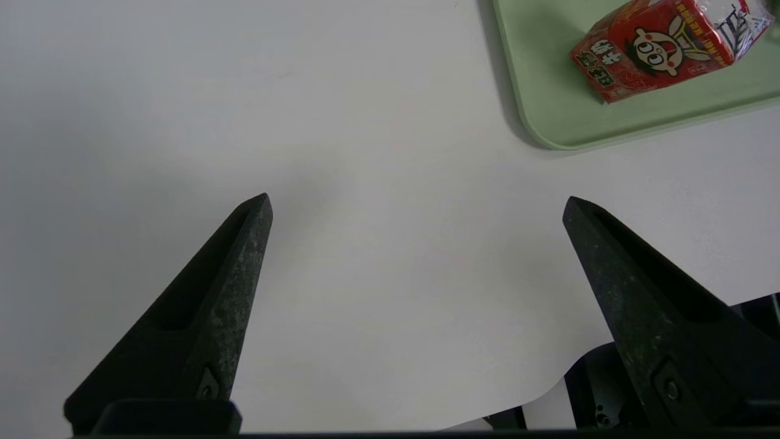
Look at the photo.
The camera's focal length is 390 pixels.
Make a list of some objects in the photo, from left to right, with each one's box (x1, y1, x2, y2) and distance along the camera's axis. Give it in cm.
green tray: [495, 0, 780, 149]; 27.5 cm
red drink carton: [570, 0, 774, 102]; 22.1 cm

